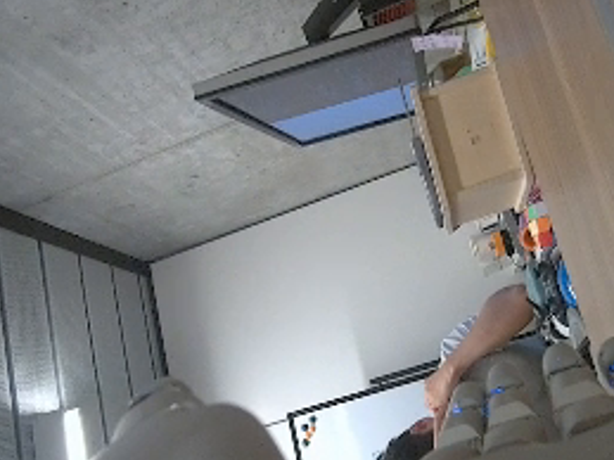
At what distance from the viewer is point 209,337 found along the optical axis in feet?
8.246

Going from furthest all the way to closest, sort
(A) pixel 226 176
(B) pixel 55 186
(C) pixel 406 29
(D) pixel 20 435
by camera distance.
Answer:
(A) pixel 226 176
(B) pixel 55 186
(D) pixel 20 435
(C) pixel 406 29

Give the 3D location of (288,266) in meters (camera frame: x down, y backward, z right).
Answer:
(0.172, -2.526, -0.081)

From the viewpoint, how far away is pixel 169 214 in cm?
235.3

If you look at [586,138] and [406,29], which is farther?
[406,29]

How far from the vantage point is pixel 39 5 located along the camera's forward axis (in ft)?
4.389

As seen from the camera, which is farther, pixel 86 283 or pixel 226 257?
pixel 226 257

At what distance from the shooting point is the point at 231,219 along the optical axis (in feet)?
8.339

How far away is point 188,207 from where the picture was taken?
233.7 cm

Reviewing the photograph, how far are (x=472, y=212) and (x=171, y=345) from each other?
2129 mm

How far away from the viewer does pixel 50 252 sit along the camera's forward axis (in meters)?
2.135

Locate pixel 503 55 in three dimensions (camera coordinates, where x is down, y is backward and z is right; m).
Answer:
(-0.150, -0.514, 0.190)

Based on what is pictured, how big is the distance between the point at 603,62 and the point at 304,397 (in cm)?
217.8

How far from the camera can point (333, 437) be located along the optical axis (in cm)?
193.2

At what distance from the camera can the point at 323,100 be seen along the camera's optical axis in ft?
3.582

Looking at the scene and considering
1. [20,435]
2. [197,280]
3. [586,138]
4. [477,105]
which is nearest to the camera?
[586,138]

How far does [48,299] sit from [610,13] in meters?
2.106

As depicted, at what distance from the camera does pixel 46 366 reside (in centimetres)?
189.6

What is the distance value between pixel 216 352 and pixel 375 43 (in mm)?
1898

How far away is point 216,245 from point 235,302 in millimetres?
287

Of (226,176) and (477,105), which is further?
(226,176)

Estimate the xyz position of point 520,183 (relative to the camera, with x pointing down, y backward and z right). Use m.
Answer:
(-0.049, -0.622, 0.258)

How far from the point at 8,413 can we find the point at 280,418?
1.048m
